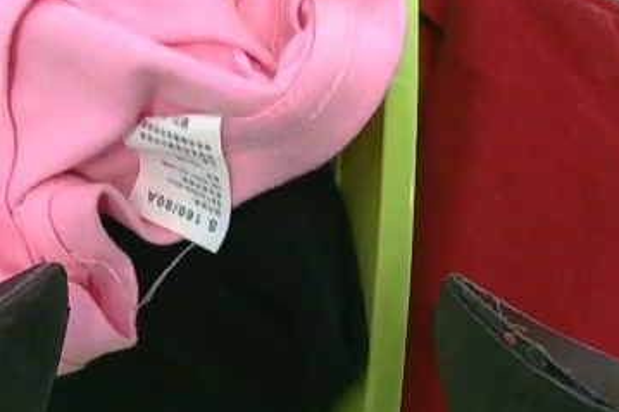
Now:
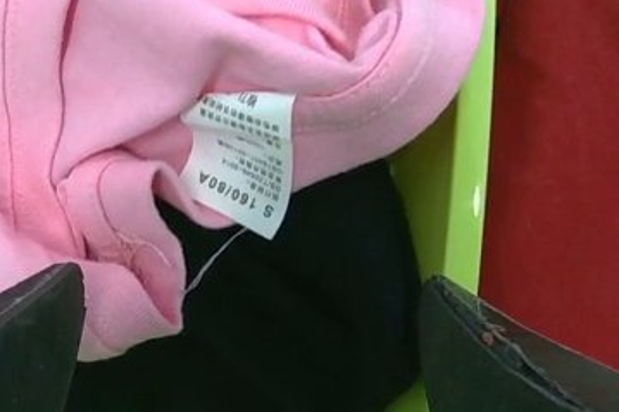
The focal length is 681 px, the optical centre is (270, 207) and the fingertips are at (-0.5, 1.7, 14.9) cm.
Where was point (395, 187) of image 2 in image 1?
[340, 195]
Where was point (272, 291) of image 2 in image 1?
[223, 302]
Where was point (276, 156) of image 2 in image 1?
[213, 173]
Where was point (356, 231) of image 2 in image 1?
[296, 241]
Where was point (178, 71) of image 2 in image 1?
[114, 98]
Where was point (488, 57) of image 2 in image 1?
[412, 68]
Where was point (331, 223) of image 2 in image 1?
[273, 234]
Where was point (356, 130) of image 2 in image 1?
[282, 145]
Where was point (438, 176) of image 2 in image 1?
[371, 183]
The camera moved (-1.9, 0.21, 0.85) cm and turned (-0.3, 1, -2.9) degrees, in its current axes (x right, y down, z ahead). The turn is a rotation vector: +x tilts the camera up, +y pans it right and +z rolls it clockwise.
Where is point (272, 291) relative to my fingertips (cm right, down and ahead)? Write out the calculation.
Match in image 1: (223, 302)
Lens distortion: small
Without the rotation = (223, 302) rotated by (0.3, -1, 2.9) degrees = (206, 296)
Parallax in x = 206 - 272 = -66 px
Pixels from centre = 206 - 270 = -64 px
Depth = (focal length * move right - pixels from centre * move ahead) / parallax = (681 * (-1.9) - (-64) * 0.85) / (-66) = (-1293.9 - (-54.4)) / (-66) = -1239.5 / (-66) = 18.8 cm
Right of the camera = (x - centre x) * depth / focal length = (272 - 270) * 18.8 / 681 = 0.1 cm
Down from the camera = (y - centre y) * depth / focal length = (291 - 207) * 18.8 / 681 = 2.3 cm
Offset = (right, down, depth) - fingertips = (0.1, 2.3, 18.8) - (-0.5, 1.7, 14.9) = (0.6, 0.6, 3.9) cm
Between the fingers? no
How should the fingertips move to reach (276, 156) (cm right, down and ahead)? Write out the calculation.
Match in image 1: (213, 173)
Lens distortion: small
Without the rotation = (213, 173) rotated by (0.3, -1, 2.9) degrees = (203, 166)
Parallax in x = 203 - 276 = -73 px
Pixels from centre = 203 - 270 = -67 px
Depth = (focal length * move right - pixels from centre * move ahead) / parallax = (681 * (-1.9) - (-67) * 0.85) / (-73) = (-1293.9 - (-56.95)) / (-73) = -1236.95 / (-73) = 16.9 cm
Right of the camera = (x - centre x) * depth / focal length = (276 - 270) * 16.9 / 681 = 0.1 cm
Down from the camera = (y - centre y) * depth / focal length = (156 - 207) * 16.9 / 681 = -1.3 cm
Offset = (right, down, depth) - fingertips = (0.1, -1.3, 16.9) - (-0.5, 1.7, 14.9) = (0.6, -3.0, 2.0) cm
Between the fingers? no
